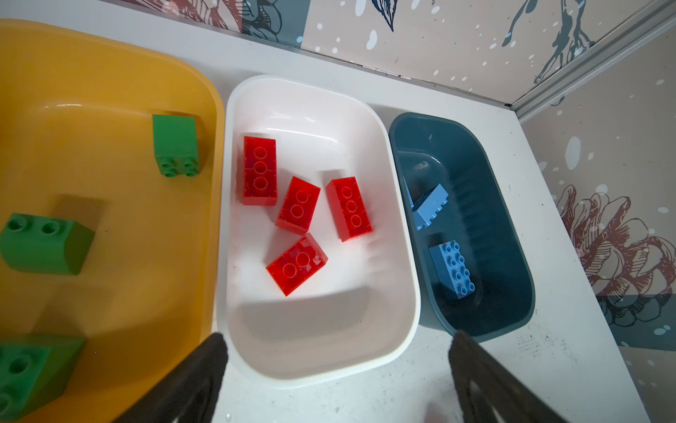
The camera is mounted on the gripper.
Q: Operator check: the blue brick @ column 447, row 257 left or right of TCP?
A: right
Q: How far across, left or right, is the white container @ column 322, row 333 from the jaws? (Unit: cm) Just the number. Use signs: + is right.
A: -1.2
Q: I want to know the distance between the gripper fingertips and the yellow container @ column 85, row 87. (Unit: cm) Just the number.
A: 27.4
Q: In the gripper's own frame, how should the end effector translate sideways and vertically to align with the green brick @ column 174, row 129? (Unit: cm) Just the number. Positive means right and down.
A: [-13.8, -5.1]
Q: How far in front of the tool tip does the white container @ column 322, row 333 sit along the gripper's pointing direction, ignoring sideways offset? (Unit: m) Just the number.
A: 0.092
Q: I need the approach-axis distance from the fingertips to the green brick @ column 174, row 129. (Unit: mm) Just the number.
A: 152
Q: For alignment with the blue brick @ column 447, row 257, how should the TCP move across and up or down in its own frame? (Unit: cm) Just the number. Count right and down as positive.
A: [14.2, 10.1]
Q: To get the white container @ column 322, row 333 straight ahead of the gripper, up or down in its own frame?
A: down
